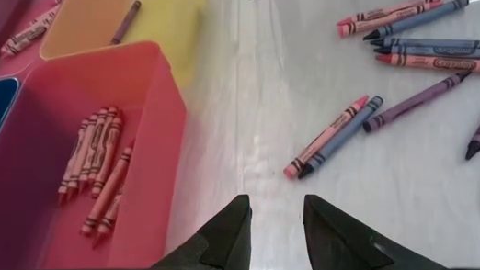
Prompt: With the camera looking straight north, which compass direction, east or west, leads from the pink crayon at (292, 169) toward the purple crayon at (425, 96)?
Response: east

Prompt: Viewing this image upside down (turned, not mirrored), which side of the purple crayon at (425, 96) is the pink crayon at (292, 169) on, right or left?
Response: right

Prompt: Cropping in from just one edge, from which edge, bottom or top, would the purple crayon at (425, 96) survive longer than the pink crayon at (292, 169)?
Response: bottom

